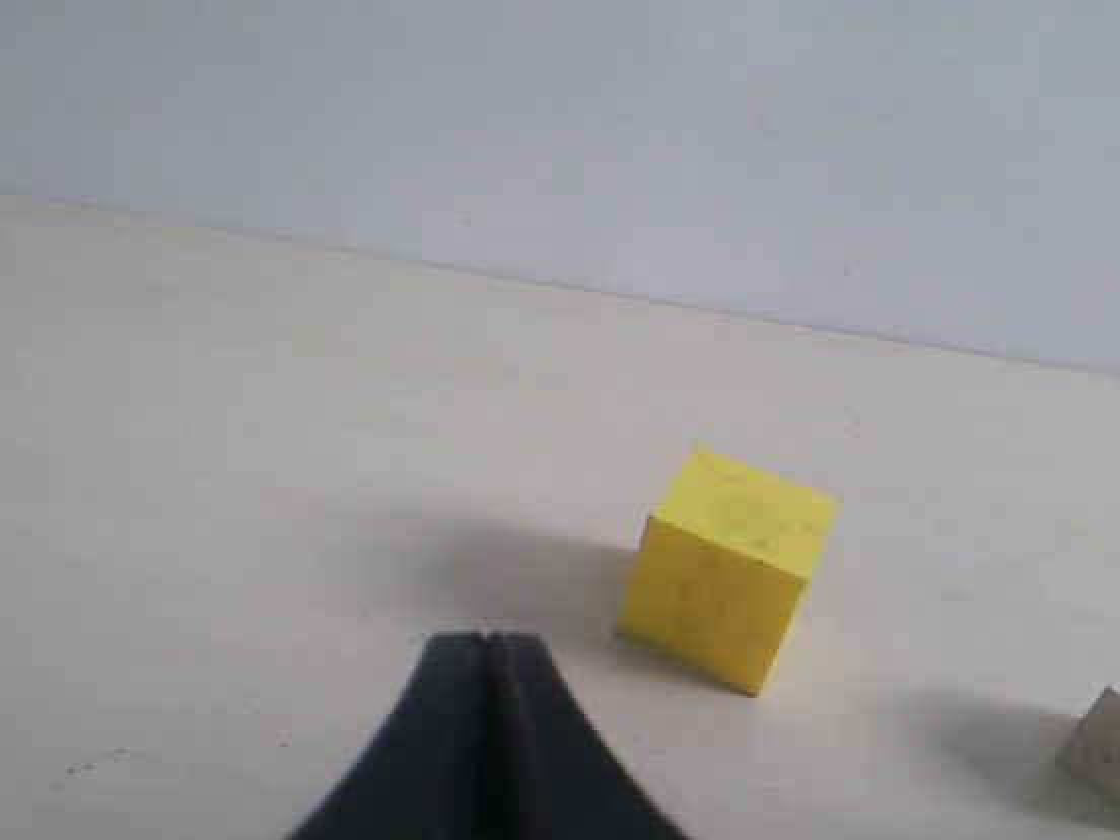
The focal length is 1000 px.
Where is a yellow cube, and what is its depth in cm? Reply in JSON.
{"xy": [733, 542], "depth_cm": 36.1}
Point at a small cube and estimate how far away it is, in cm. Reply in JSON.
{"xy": [1098, 751], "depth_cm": 36.9}
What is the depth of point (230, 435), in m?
0.48
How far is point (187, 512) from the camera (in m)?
0.42
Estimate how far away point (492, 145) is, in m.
0.63
